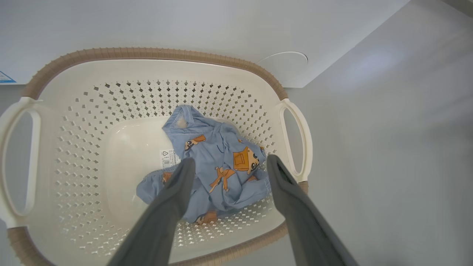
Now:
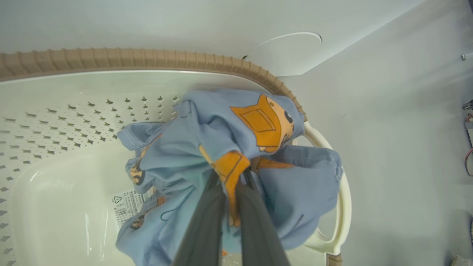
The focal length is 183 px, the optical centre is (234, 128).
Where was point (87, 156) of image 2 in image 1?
[160, 125]
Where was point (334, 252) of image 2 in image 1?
[303, 179]
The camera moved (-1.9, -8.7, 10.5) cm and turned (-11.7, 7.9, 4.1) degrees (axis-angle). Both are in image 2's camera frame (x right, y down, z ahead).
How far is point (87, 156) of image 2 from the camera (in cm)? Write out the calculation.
In image 1: (160, 125)
Lens distortion: small
Corrected for the turn = (160, 125) rotated by (11.7, -7.9, -4.1) degrees = (125, 92)
Shift in y = 92 - 156 = -64 px
Pixels from centre = 92 - 128 = -36 px
Depth = (focal length * move down - pixels from centre * move ahead) / shift = (183 * (-8.7) - (-36) * 10.5) / (-64) = (-1592.1 - (-378)) / (-64) = -1214.1 / (-64) = 19.0 cm
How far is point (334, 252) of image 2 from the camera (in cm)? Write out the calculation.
In image 1: (303, 179)
Lens distortion: small
Corrected for the turn = (303, 179) rotated by (11.7, -7.9, -4.1) degrees = (276, 135)
Shift in y = 135 - 252 = -117 px
Pixels from centre = 135 - 128 = 7 px
Depth = (focal length * move down - pixels from centre * move ahead) / shift = (183 * (-8.7) - 7 * 10.5) / (-117) = (-1592.1 - 73.5) / (-117) = -1665.6 / (-117) = 14.2 cm
